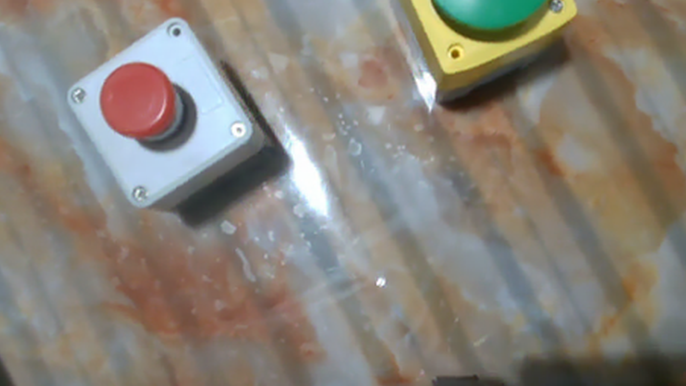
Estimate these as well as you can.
For a two-finger grasp, how wide is the red cap at (140,96)? about 3.5 centimeters
The red cap at (140,96) is how far from the camera? about 31.2 centimeters
Depth to the yellow box at (466,61), please. about 33.3 centimeters
